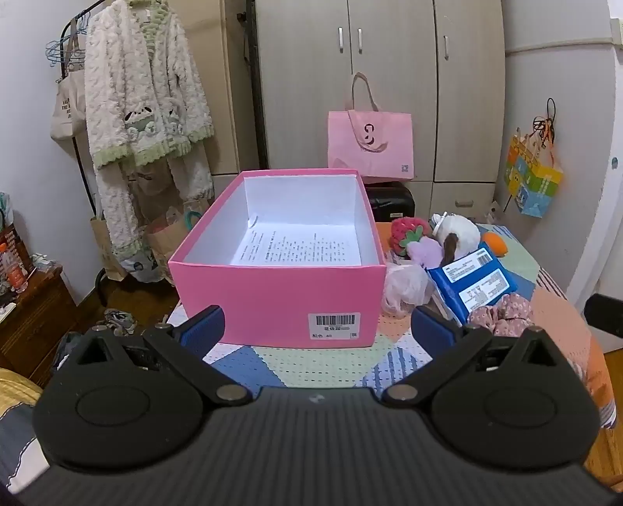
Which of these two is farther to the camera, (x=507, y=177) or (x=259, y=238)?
(x=507, y=177)

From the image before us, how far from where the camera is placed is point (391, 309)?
12.96 inches

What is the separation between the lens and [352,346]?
0.294 meters

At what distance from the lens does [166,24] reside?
776 mm

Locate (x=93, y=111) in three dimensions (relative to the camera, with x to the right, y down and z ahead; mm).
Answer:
(-669, -391, 621)

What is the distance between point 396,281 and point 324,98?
3.019 feet

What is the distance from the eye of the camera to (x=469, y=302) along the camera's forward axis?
0.978 feet

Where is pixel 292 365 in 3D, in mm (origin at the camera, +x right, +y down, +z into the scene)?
(-24, 129, 281)

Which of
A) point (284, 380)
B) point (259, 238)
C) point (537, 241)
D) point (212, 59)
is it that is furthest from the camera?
point (212, 59)

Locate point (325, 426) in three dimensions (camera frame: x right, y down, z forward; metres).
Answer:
(0.002, 0.036, 0.048)

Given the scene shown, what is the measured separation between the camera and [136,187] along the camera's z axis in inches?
50.49

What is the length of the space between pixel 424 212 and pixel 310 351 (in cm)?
111.7

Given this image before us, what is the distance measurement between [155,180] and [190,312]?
3.976ft

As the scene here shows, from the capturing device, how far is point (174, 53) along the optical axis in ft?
2.810

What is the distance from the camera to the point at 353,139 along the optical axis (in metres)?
1.009

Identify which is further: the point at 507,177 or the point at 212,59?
the point at 212,59

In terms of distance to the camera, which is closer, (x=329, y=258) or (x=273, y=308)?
(x=273, y=308)

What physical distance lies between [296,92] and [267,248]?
2.611 feet

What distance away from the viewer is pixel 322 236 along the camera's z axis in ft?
1.658

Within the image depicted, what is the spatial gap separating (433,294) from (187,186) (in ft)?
3.846

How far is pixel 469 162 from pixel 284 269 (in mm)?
1201

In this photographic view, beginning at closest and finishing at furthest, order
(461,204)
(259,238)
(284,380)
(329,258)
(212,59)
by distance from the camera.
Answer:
(284,380) < (329,258) < (259,238) < (212,59) < (461,204)

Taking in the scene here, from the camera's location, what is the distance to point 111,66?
61.1cm
